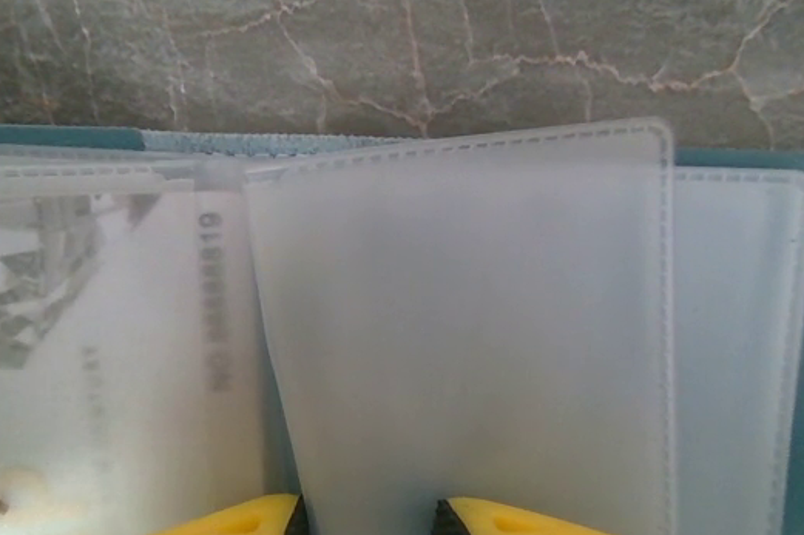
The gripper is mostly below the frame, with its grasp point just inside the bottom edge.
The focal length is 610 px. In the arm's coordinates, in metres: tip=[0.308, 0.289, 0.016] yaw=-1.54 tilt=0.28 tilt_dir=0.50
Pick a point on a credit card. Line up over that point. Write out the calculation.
Credit card: pixel (48, 343)
Where the gripper would land: (380, 517)
Offset right in the image: about -0.045 m
Offset up in the image: about 0.029 m
Image right, in the arm's axes = (cos(yaw), sin(yaw)) = (cos(-1.54), sin(-1.54)) = (0.031, -1.000)
Image up, in the arm's axes = (-sin(yaw), cos(yaw)) = (1.000, 0.031)
Move = offset right * image right + offset up * image up = -0.045 * (0.031, -1.000) + 0.029 * (1.000, 0.031) = (0.028, 0.046) m
Goal = tip + move = (0.308, 0.289) + (0.028, 0.046) = (0.336, 0.335) m
Distance to move = sqrt(0.028^2 + 0.046^2) = 0.054 m
Already lined up (within 0.02 m)? 0.054 >= 0.02, so no
